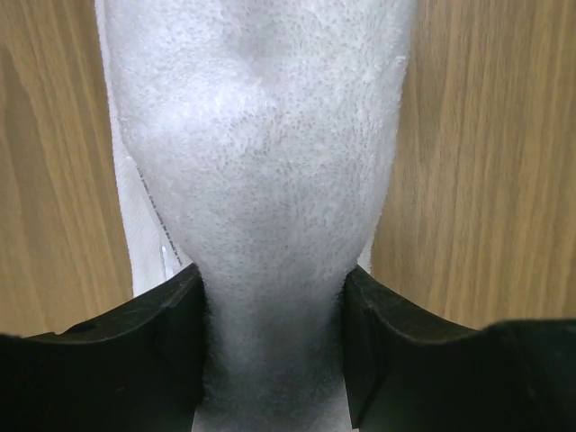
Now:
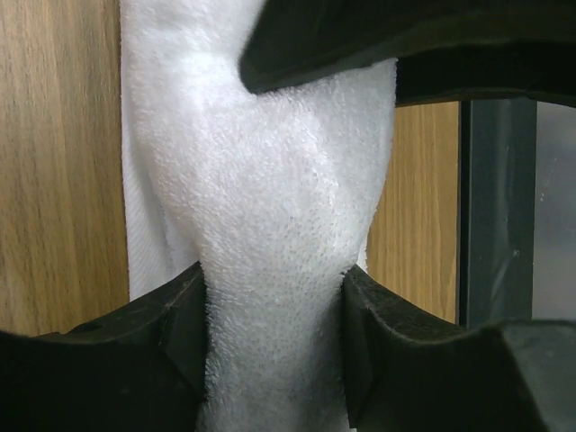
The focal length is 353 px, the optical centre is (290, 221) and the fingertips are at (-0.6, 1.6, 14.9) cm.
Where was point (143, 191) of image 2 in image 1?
[137, 182]
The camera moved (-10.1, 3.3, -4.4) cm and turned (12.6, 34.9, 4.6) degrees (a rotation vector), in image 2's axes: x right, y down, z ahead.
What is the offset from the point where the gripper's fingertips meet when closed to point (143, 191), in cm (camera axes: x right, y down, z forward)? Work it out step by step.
Match in image 1: (137, 182)
Lens distortion: small
Corrected for the turn = (137, 182) rotated by (-12.6, -34.9, -4.6) degrees = (-287, 299)
Parallax in x = -287 − 143 = -430 px
Pixels from centre = -287 − 290 = -577 px
Depth = (focal length × move right − pixels from centre × move ahead) ÷ parallax = (353 × (-10.1) − (-577) × (-4.4)) ÷ (-430) = (-3565.3 − 2538.8) ÷ (-430) = -6104.1 ÷ (-430) = 14.2 cm
Right of the camera = (x − centre x) × depth ÷ focal length = (143 − 290) × 14.2 ÷ 353 = -5.9 cm
Down from the camera = (y − centre y) × depth ÷ focal length = (191 − 221) × 14.2 ÷ 353 = -1.2 cm
Offset = (right, down, depth) − fingertips = (-5.9, -1.2, 14.2) − (-0.6, 1.6, 14.9) = (-5.3, -2.8, -0.7) cm
Would the fingertips close on that exact spot? no
